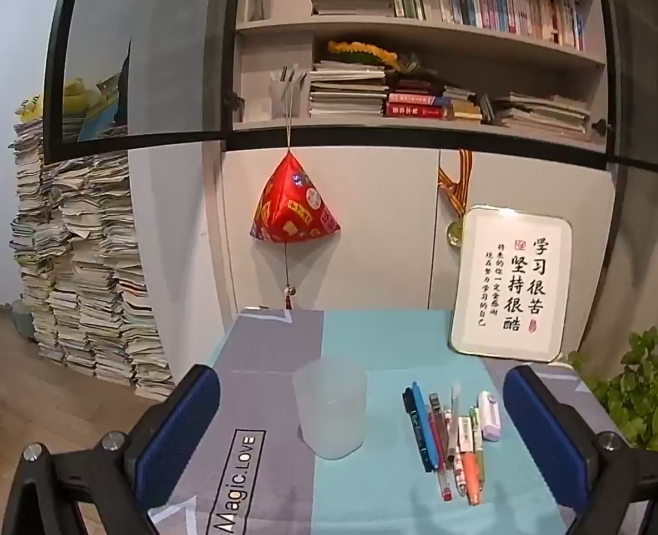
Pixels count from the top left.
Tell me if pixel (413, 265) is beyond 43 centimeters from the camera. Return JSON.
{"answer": true}
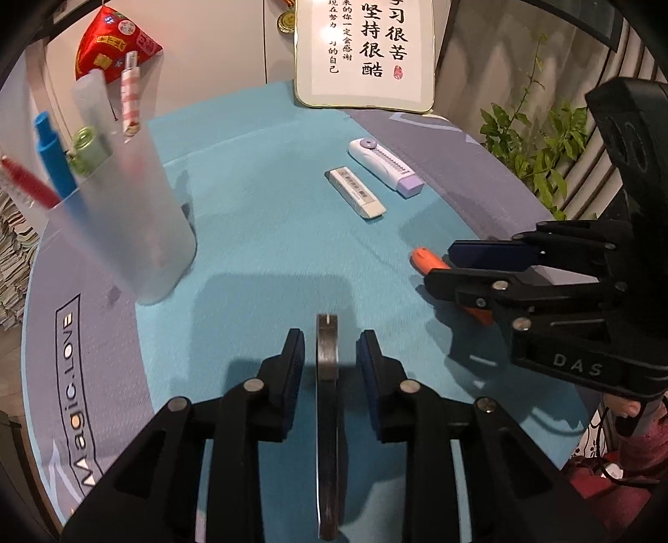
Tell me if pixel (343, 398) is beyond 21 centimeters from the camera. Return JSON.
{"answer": false}
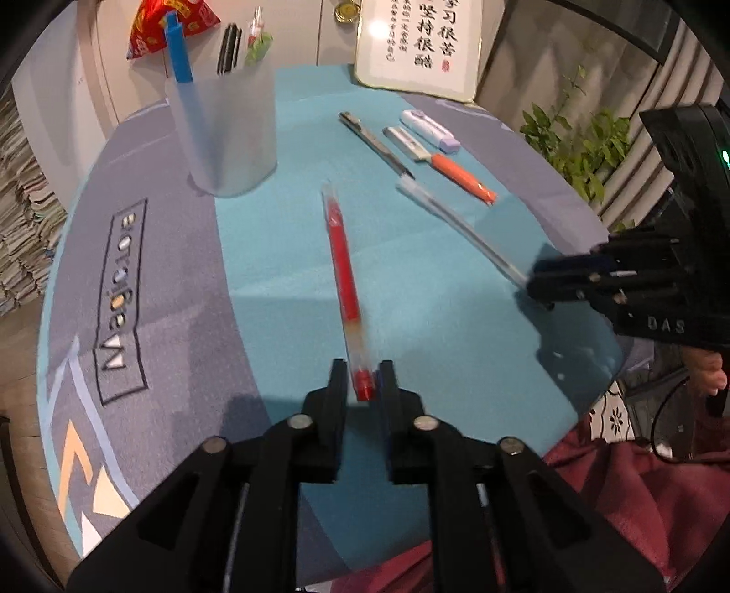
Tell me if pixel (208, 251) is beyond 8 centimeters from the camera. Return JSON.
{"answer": true}
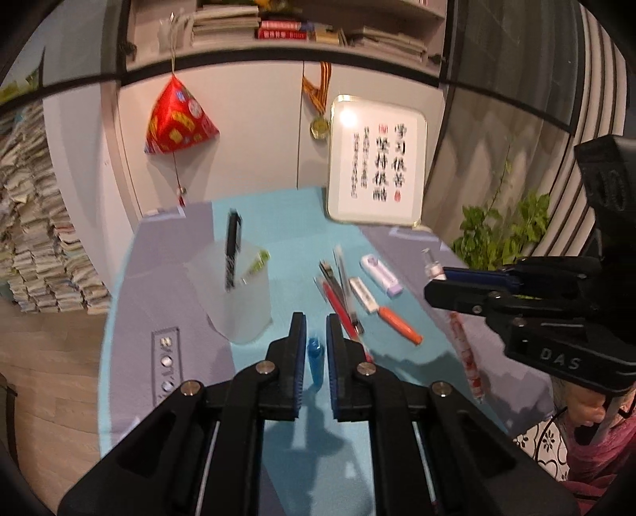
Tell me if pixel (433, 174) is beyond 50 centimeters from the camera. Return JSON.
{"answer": true}
